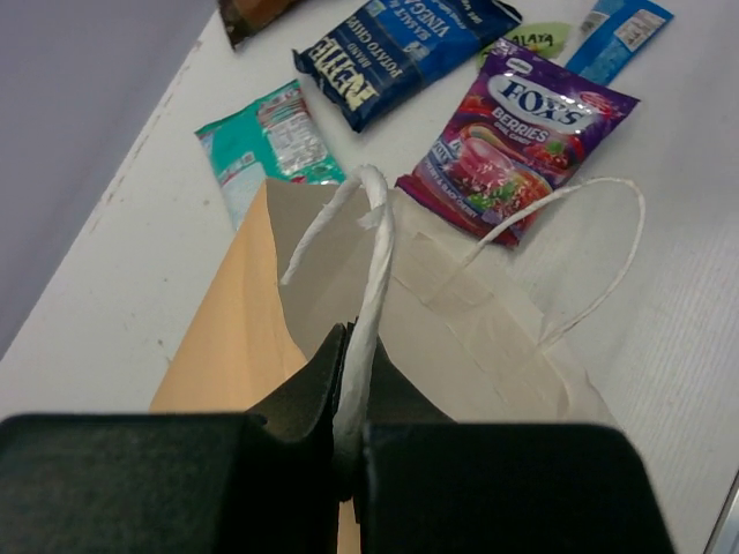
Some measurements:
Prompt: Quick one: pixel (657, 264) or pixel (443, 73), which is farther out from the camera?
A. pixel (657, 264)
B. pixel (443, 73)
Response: B.

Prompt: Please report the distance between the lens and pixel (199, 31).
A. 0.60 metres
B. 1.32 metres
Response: A.

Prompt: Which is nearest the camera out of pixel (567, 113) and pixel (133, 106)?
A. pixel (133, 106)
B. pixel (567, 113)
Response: B.

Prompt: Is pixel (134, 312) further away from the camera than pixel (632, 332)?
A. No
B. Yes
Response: B.

